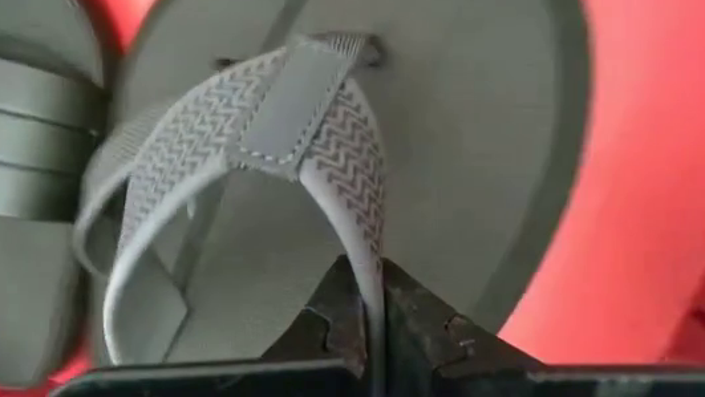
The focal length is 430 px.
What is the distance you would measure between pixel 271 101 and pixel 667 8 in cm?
17.3

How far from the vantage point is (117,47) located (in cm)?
23.2

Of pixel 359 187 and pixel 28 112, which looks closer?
pixel 359 187

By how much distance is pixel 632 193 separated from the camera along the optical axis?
0.20 metres

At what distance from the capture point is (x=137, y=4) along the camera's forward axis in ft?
0.76

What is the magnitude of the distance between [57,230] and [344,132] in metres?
0.24

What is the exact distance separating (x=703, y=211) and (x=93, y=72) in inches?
11.67

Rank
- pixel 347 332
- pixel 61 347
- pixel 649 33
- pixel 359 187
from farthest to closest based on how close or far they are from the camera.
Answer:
1. pixel 61 347
2. pixel 649 33
3. pixel 359 187
4. pixel 347 332

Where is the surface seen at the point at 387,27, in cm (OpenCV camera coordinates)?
(1.5, -7.3, 18.4)

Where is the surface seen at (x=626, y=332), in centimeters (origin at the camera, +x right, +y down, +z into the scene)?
(12.9, 6.4, 21.0)

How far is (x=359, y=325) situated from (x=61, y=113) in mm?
214

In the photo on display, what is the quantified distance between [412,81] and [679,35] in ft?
0.35

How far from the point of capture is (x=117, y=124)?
0.743ft

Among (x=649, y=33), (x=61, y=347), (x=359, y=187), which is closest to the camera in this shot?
(x=359, y=187)

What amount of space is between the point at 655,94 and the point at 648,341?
0.11 m

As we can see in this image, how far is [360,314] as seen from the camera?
74 millimetres

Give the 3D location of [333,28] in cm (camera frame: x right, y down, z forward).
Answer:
(-0.8, -7.4, 18.6)

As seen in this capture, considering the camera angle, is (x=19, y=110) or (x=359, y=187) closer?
(x=359, y=187)

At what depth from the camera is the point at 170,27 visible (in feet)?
0.70

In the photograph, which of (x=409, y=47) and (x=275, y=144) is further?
(x=409, y=47)

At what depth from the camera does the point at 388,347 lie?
86 mm

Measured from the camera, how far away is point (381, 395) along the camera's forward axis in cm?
8.6

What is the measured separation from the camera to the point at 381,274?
9.2 centimetres
